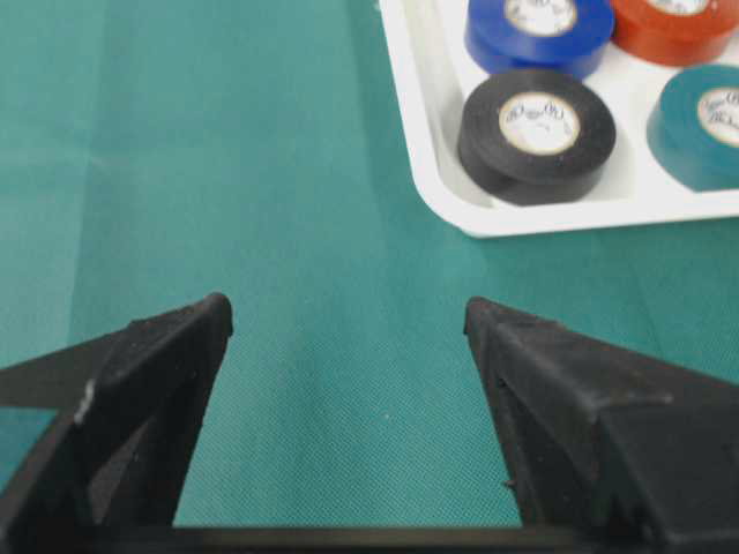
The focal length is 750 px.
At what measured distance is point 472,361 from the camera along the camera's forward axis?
0.301 m

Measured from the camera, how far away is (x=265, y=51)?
0.397 metres

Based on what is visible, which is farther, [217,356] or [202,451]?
[202,451]

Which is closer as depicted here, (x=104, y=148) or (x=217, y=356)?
(x=217, y=356)

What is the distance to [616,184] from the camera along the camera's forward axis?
35.1 centimetres

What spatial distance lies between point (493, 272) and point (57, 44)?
0.859 ft

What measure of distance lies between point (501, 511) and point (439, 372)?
0.193 ft

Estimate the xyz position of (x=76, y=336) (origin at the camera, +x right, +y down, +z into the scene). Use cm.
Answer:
(-11.7, 2.0, 30.5)

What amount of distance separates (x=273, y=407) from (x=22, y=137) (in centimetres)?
19.0

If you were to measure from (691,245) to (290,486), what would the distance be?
20.4 centimetres

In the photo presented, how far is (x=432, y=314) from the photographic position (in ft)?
1.027

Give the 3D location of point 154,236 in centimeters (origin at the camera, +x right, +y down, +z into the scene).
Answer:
(-9.3, -2.3, 33.2)

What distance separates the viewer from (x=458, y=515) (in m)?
0.269

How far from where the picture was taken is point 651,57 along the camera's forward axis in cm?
38.8

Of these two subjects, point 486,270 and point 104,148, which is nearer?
point 486,270

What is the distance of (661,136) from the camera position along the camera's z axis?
0.350 meters

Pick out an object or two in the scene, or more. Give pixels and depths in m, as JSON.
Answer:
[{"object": "black roll", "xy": [536, 133], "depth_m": 0.346}]

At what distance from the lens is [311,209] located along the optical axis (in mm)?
342
